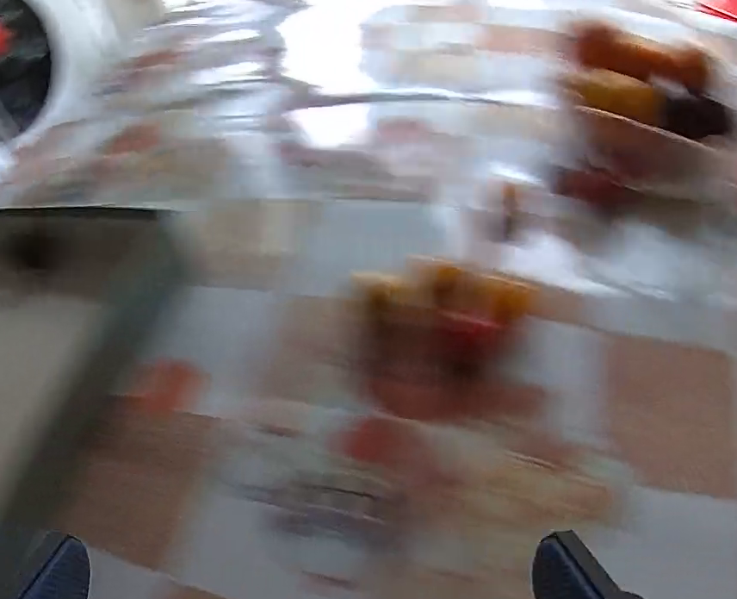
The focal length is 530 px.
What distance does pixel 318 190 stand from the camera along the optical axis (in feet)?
0.894

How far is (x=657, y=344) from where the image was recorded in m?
0.187

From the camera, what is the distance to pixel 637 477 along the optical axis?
0.155m

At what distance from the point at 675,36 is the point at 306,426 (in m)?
0.456

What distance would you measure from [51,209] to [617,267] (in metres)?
0.286

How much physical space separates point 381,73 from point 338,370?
0.801 ft

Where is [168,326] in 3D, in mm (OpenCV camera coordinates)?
(-90, 10, 227)

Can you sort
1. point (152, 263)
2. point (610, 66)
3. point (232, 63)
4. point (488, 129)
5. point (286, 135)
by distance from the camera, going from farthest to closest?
point (232, 63) → point (286, 135) → point (488, 129) → point (610, 66) → point (152, 263)

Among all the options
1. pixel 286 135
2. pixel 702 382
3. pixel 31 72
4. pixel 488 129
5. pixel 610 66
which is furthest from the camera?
pixel 31 72

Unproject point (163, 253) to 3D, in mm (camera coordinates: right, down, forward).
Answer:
(-88, -22, 218)

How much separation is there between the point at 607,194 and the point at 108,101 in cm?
41.5

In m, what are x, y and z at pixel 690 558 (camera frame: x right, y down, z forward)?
(0.108, 0.077, 0.134)

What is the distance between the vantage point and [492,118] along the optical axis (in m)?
0.298

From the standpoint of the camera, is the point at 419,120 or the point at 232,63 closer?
the point at 419,120

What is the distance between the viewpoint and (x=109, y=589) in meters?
0.150

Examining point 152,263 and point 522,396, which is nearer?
point 522,396

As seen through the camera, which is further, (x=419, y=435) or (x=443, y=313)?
(x=443, y=313)

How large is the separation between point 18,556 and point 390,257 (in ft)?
0.647

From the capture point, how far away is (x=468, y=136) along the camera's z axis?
0.289 metres

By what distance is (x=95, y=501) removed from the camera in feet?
0.570

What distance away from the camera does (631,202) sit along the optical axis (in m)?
0.241

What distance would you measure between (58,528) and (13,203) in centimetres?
28.3

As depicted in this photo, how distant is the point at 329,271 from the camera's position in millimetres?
233
